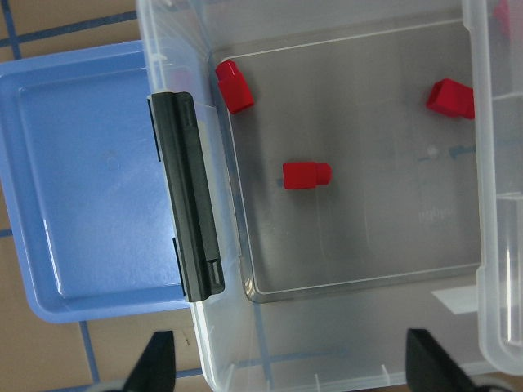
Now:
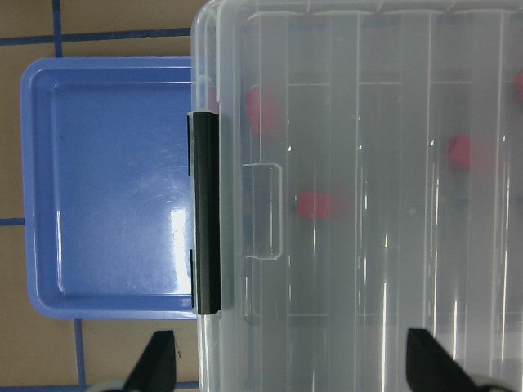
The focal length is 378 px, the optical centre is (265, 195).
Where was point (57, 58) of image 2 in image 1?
[16, 61]
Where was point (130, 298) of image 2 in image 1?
[130, 293]
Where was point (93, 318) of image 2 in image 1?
[97, 318]
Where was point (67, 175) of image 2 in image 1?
[47, 179]
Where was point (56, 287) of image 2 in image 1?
[56, 292]
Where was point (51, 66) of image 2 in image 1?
[12, 70]
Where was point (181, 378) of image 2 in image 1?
[193, 364]
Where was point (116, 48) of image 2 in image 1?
[75, 41]
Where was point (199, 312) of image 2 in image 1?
[190, 300]
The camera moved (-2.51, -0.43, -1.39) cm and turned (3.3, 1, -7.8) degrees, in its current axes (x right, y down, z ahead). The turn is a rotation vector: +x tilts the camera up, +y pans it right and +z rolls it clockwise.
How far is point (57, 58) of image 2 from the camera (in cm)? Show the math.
Same point in image 1: (16, 61)
Lens distortion: small
Without the rotation = (16, 61) rotated by (-3.3, -1, 7.8) degrees = (31, 51)
Disparity in x = 31 - 57 = -26 px
Pixels from centre = 31 - 265 = -234 px
Depth = (focal length · move right - pixels from centre · move ahead) / disparity = (378 · (-2.51) - (-234) · (-1.39)) / (-26) = (-948.78 - 325.26) / (-26) = -1274.04 / (-26) = 49.0 cm
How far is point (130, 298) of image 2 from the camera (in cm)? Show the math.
Same point in image 1: (130, 293)
Lens distortion: small
Without the rotation = (130, 293) rotated by (-3.3, -1, 7.8) degrees = (107, 297)
Disparity in x = 107 - 130 = -23 px
Pixels from centre = 107 - 265 = -158 px
Depth = (focal length · move right - pixels from centre · move ahead) / disparity = (378 · (-2.51) - (-158) · (-1.39)) / (-23) = (-948.78 - 219.62) / (-23) = -1168.4 / (-23) = 50.8 cm
